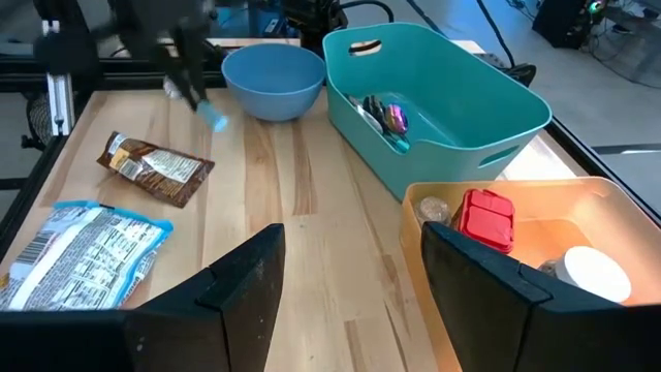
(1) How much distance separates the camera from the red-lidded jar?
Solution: Maybe 30 centimetres.
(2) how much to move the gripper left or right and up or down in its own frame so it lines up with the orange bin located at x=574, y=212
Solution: Go 29 centimetres to the right and 12 centimetres down.
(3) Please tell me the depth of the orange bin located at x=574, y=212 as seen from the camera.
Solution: Depth: 41 centimetres.
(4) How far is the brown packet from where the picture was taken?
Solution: 41 centimetres, roughly.
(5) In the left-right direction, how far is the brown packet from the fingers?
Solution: Just about 21 centimetres to the left.
